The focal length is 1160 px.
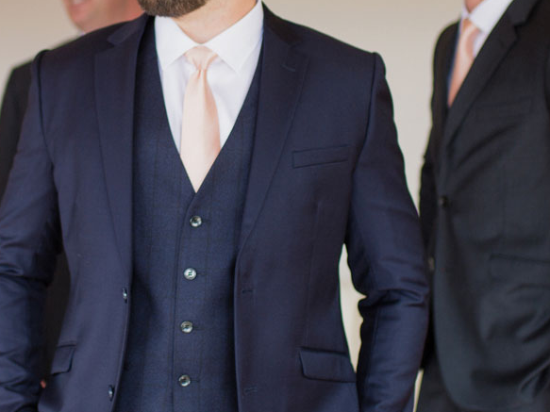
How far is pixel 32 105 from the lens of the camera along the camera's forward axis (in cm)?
179

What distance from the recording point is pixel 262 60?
1739 mm

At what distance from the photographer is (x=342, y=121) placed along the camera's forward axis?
5.72 ft

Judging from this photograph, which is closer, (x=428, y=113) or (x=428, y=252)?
(x=428, y=252)

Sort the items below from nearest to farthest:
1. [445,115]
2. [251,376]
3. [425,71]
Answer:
[251,376]
[445,115]
[425,71]

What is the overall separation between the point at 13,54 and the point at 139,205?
375 cm

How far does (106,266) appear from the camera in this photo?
65.5 inches

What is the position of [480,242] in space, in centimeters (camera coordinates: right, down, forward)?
(41, 7, 237)

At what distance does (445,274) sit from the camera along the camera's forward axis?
2.41 meters

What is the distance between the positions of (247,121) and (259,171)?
0.29 ft

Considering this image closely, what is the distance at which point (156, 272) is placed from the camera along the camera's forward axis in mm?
1678

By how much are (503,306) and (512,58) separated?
0.49 meters

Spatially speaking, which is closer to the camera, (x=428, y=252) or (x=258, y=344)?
(x=258, y=344)

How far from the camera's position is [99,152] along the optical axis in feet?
5.55

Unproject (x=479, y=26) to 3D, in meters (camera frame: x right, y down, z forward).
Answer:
(0.44, -0.38, 2.51)

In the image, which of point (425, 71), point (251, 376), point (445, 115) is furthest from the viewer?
point (425, 71)

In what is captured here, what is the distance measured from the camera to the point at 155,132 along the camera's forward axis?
5.58 ft

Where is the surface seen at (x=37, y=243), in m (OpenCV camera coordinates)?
(-0.37, 0.06, 1.78)

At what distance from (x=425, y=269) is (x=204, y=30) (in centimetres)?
50

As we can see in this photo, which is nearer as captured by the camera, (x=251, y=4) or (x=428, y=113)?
(x=251, y=4)

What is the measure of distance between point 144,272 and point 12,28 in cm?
380

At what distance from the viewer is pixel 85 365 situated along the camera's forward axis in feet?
5.52

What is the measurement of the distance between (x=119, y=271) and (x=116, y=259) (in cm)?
2
